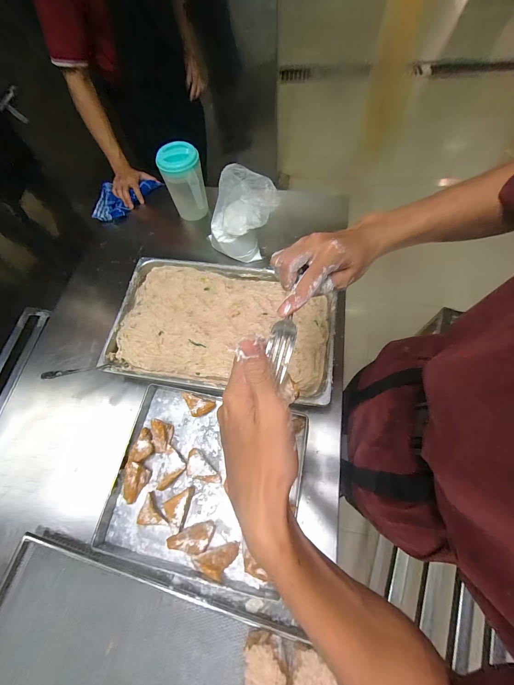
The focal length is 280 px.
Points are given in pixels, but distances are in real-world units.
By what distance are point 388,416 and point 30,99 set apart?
6.644ft

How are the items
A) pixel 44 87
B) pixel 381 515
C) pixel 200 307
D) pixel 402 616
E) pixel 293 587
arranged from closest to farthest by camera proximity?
pixel 293 587
pixel 402 616
pixel 381 515
pixel 200 307
pixel 44 87

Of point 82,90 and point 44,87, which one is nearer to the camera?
point 82,90

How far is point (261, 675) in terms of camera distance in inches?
17.48

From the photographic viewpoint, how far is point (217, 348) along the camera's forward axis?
25.18 inches

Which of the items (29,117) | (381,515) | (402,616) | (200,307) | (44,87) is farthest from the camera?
(29,117)

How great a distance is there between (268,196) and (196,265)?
29.4 centimetres

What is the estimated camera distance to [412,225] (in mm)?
357

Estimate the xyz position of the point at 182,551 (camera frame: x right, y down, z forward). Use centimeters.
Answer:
(-14.0, 39.5, 53.3)

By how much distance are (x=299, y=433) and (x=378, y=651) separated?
407 millimetres

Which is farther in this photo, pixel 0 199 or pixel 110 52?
pixel 0 199

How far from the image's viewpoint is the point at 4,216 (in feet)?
5.525

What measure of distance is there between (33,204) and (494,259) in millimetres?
2367

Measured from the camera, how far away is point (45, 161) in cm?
164.9

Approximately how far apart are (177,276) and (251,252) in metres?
0.229

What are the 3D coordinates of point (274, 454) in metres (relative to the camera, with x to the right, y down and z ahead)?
(0.013, 0.084, 0.210)

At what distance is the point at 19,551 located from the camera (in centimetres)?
55.0

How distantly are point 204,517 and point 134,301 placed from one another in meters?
0.540

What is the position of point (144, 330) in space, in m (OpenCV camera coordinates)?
(-0.270, -0.028, 0.676)

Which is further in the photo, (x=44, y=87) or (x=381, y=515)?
(x=44, y=87)

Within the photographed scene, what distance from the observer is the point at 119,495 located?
0.595m

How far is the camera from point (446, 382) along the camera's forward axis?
306 mm

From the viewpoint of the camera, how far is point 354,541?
1.192 m
